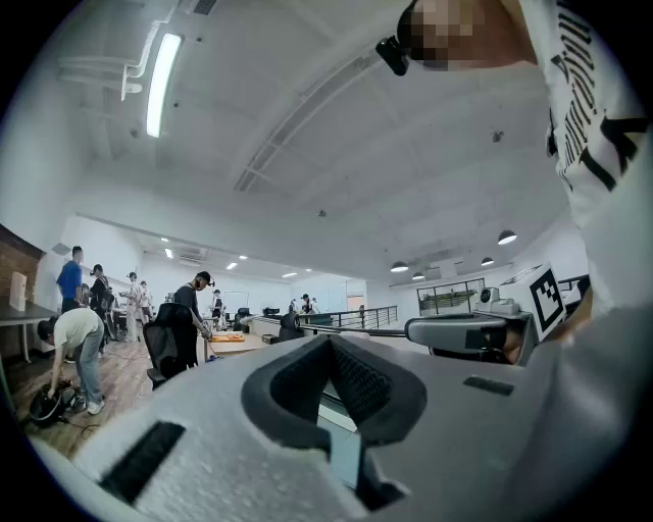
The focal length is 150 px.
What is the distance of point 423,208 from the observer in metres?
3.662

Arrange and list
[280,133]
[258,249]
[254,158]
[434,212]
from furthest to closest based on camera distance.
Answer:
[434,212] > [258,249] > [254,158] > [280,133]

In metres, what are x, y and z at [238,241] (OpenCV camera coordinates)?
(-1.660, -0.342, 2.700)

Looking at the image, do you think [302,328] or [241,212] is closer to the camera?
[302,328]

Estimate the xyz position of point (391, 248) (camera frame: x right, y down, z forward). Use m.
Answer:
(2.430, -0.401, 5.450)

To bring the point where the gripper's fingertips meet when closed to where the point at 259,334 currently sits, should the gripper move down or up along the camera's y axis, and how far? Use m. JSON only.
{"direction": "down", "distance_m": 1.105}

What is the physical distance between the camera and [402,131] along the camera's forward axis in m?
1.868

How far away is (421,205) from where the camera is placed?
11.704ft

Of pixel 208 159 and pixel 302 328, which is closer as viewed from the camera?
pixel 302 328

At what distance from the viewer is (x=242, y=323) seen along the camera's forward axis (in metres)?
2.344

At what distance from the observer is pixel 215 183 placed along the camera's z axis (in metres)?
2.442

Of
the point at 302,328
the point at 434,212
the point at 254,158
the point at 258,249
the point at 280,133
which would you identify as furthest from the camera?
the point at 434,212

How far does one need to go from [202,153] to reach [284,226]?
7.099ft

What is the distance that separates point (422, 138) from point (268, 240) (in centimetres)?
348.6

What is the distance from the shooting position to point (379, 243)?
5.239 m

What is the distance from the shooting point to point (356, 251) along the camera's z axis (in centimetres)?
508.8

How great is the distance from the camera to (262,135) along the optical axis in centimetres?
173.6

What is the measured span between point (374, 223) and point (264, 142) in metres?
3.554

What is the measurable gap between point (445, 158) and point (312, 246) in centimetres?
353.9

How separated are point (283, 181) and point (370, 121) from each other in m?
1.979

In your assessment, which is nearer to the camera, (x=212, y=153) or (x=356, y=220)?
(x=212, y=153)

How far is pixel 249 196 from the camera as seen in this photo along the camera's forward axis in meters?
2.921

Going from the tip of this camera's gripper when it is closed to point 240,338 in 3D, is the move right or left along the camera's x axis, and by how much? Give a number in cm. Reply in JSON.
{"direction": "left", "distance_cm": 113.3}

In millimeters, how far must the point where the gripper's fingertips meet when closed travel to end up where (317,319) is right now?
4054

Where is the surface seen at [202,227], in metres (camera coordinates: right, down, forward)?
(-2.136, -0.543, 2.241)

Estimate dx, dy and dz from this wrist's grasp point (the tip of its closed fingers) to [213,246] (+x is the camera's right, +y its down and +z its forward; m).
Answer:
(-1.962, -0.278, 2.244)

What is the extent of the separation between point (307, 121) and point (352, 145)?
90.4 centimetres
